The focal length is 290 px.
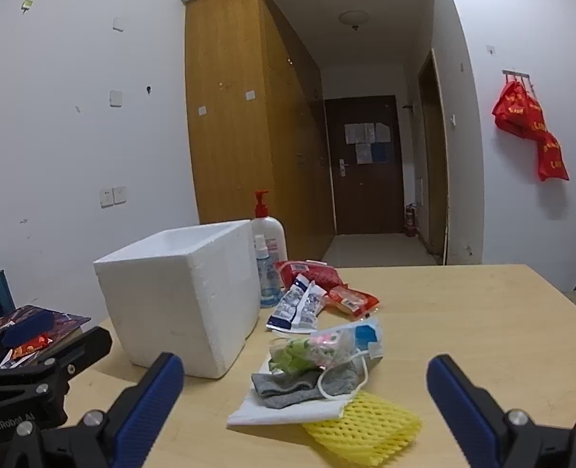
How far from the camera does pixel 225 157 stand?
1.874m

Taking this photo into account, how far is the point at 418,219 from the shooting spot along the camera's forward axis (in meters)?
3.685

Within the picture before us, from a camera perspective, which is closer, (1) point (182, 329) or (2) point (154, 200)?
(1) point (182, 329)

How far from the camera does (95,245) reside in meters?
1.144

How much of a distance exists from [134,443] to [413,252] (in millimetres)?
3424

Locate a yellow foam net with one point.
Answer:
[364,428]

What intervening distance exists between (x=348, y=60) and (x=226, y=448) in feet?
14.280

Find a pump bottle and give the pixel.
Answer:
[269,243]

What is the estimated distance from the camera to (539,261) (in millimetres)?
1318

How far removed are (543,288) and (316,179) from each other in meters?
2.847

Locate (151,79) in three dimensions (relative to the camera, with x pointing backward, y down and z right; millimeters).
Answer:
(-1482, -984, -851)

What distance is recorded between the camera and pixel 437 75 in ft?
6.396

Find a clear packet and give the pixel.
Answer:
(328, 343)

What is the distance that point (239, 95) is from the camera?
1.751 m

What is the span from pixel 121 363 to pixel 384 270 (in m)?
0.550

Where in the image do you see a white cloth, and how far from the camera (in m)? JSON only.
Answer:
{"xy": [276, 412], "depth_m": 0.238}

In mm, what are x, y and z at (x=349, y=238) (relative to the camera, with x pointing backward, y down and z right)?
(-4102, 57, 876)

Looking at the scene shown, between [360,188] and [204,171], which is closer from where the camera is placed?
[204,171]

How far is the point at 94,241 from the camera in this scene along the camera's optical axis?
1.143 m

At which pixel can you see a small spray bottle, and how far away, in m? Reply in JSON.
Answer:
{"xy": [267, 272], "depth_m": 0.503}

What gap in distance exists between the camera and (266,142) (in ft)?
5.833

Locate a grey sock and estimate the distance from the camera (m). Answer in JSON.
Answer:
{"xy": [300, 383], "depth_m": 0.260}

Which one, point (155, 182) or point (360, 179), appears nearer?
point (155, 182)
